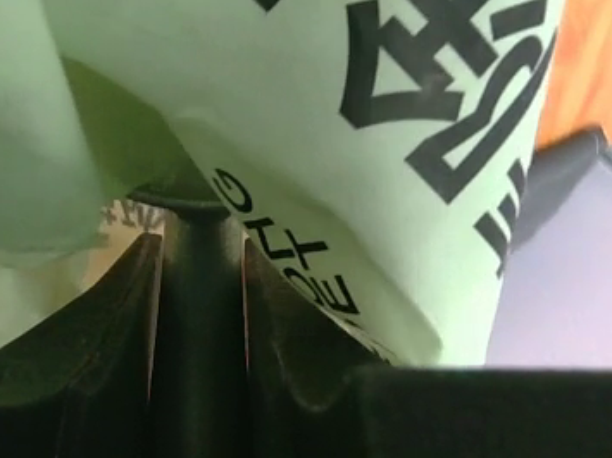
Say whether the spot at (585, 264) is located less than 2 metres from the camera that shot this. yes
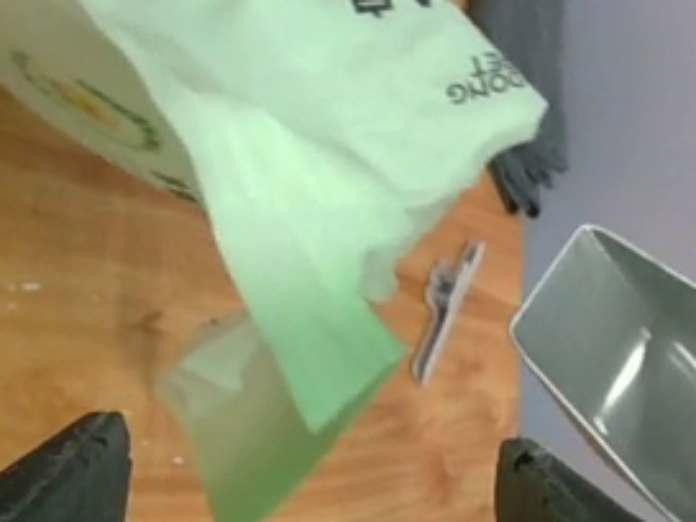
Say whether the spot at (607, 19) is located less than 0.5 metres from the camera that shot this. no
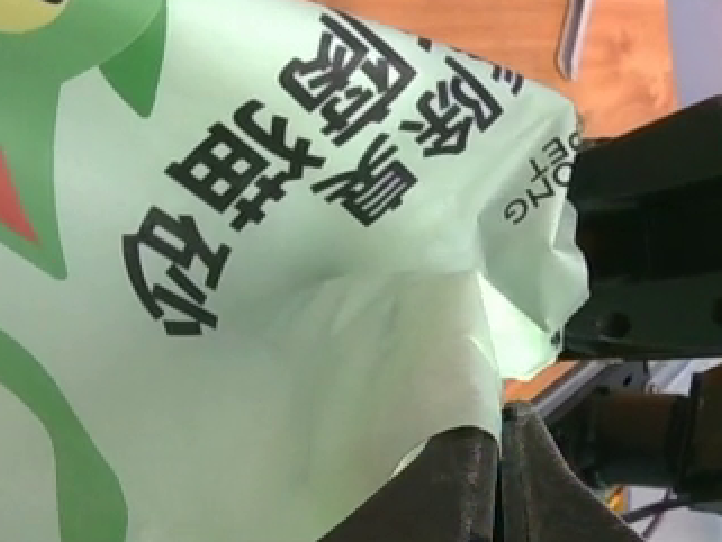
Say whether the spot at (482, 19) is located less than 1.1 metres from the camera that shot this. yes
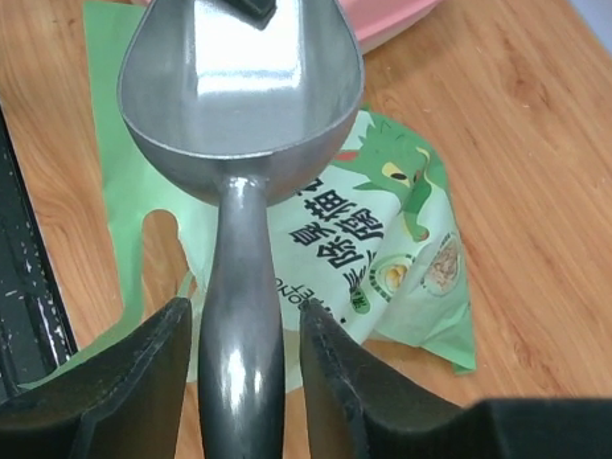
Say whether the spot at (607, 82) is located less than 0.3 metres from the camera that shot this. no
